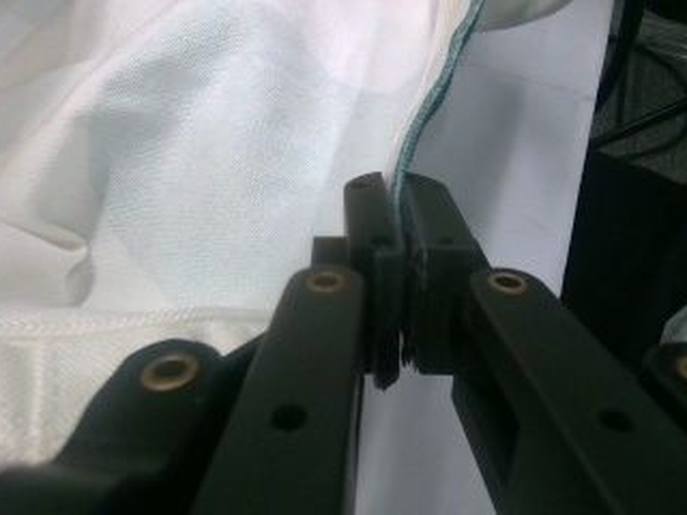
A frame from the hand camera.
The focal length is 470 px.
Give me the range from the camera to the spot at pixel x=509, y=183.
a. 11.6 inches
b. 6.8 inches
b. 6.8 inches
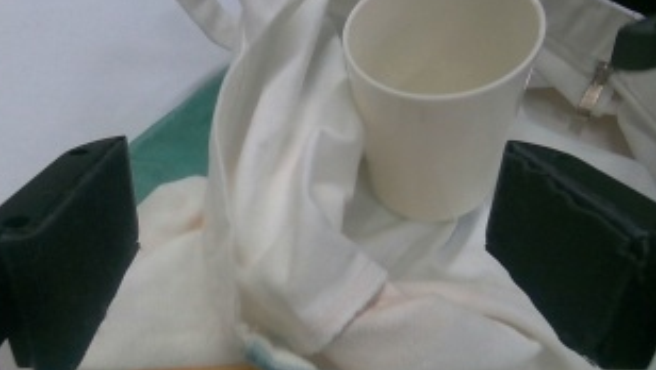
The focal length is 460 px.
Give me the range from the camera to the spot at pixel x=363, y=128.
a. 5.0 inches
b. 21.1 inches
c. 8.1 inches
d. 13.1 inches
c. 8.1 inches
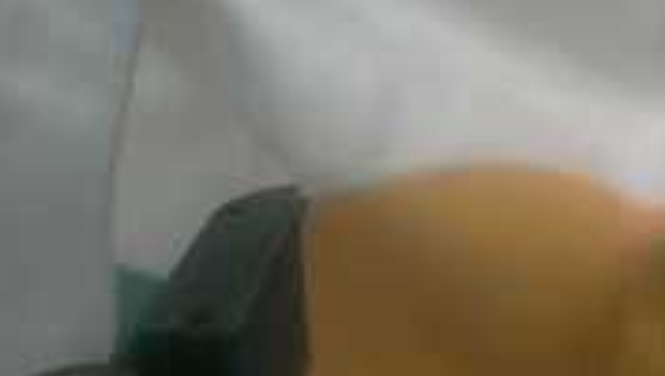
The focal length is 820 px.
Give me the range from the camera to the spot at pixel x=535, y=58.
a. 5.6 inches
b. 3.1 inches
a. 5.6 inches
